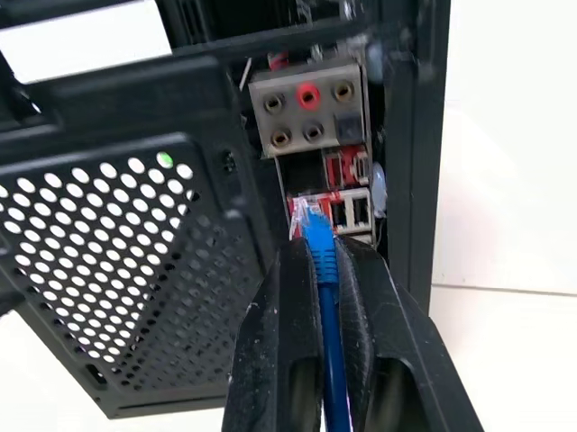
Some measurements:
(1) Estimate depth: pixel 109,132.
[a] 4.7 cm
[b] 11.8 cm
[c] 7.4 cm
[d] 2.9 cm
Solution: b
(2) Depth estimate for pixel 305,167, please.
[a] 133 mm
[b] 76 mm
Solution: a
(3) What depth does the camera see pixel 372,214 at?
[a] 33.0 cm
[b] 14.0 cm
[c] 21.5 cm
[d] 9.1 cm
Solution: b
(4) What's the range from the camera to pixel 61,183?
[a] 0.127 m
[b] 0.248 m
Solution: a
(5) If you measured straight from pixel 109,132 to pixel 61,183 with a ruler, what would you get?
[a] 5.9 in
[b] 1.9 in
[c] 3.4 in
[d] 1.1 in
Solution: d
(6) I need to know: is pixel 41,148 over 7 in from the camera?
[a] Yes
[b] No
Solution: b
